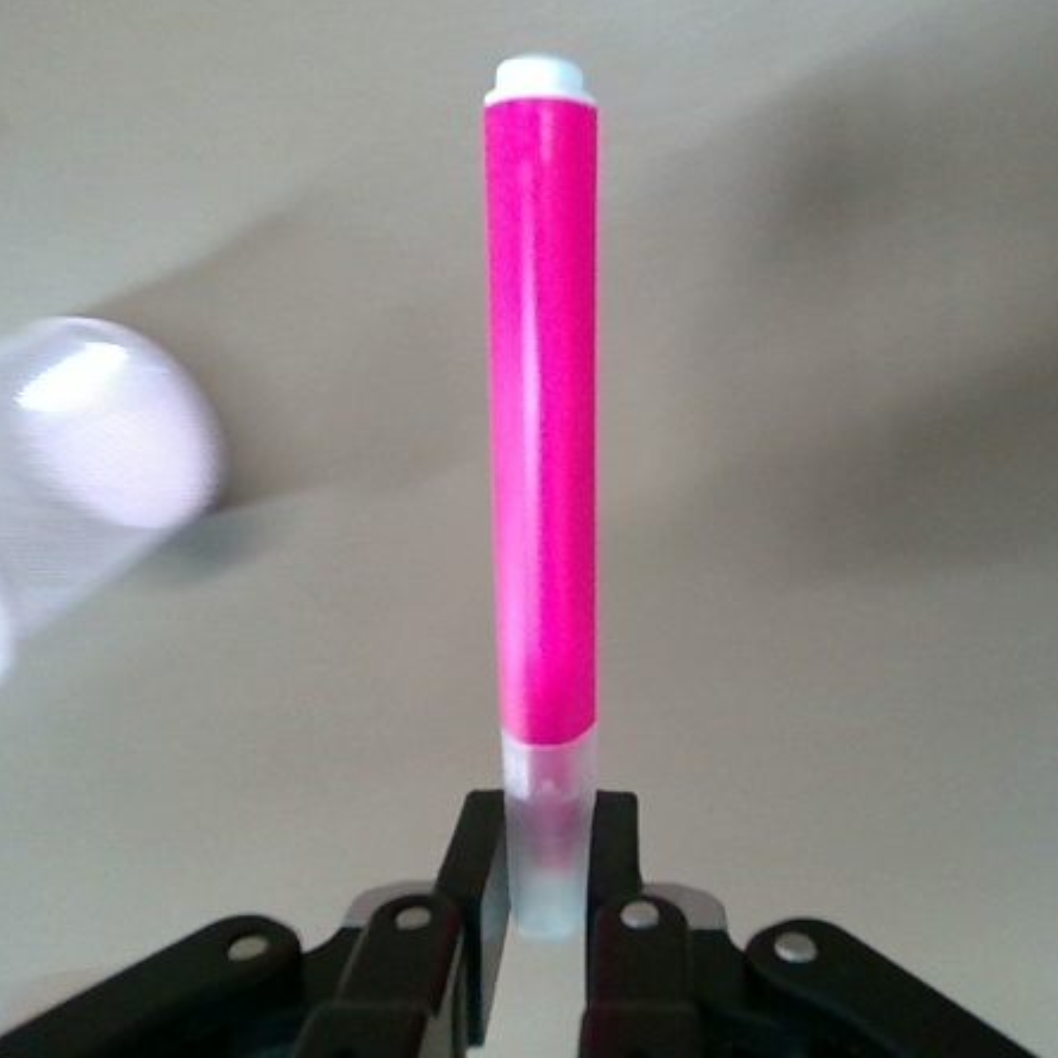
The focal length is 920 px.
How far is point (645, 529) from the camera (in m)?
0.281
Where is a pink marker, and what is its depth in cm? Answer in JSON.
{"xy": [540, 402], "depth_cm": 12.0}
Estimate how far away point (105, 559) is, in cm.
28.2
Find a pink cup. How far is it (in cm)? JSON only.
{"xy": [3, 500], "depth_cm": 24.6}
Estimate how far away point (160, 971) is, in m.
0.105
